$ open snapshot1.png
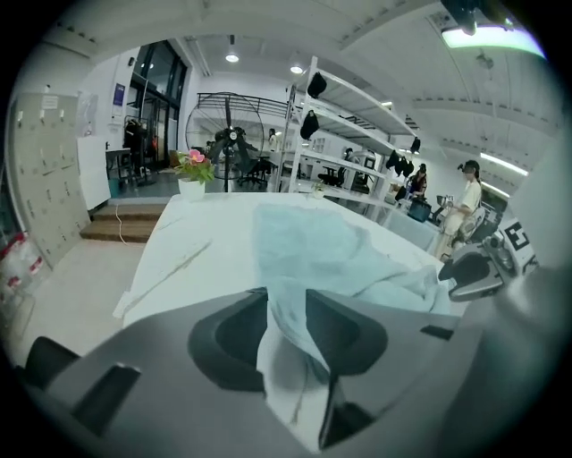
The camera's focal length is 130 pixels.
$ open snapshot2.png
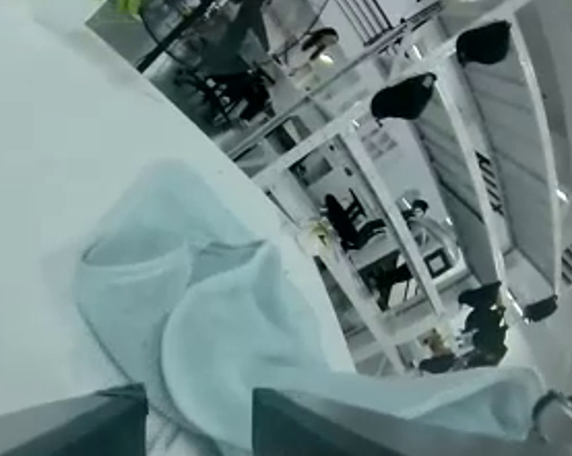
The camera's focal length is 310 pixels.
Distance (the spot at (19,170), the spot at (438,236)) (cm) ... 201.5
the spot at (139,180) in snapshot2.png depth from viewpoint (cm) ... 24.1
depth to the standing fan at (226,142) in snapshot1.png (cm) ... 102.0
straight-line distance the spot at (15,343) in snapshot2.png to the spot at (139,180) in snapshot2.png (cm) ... 17.8
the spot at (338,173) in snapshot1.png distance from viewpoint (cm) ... 283.9
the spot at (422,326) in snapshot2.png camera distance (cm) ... 265.2
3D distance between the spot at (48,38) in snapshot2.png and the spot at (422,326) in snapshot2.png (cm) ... 299.2
